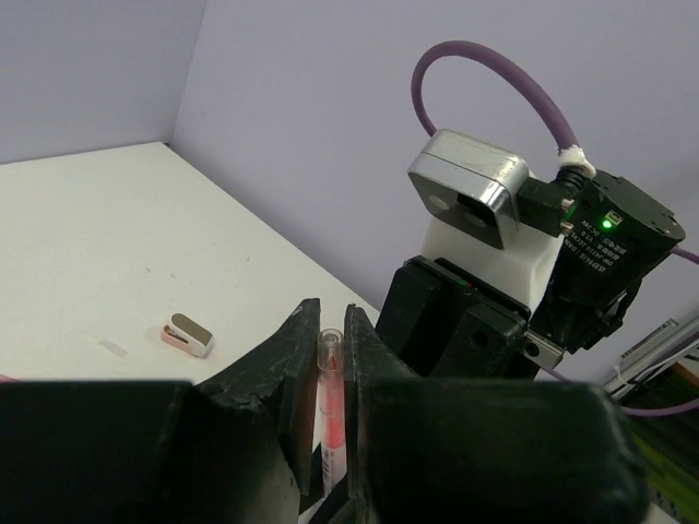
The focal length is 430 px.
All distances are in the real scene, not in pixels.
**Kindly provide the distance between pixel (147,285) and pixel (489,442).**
67 cm

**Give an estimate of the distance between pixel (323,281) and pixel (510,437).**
81 cm

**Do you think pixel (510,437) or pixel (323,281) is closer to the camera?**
Pixel (510,437)

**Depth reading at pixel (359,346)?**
10 cm

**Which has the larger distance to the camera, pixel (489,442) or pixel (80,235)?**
Pixel (80,235)

